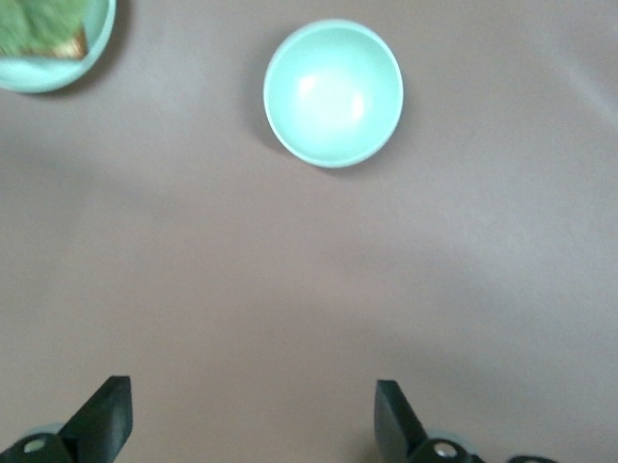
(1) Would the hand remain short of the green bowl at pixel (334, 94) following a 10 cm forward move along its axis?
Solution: Yep.
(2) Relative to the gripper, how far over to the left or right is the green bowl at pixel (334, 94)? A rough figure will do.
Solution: Right by 7 cm.
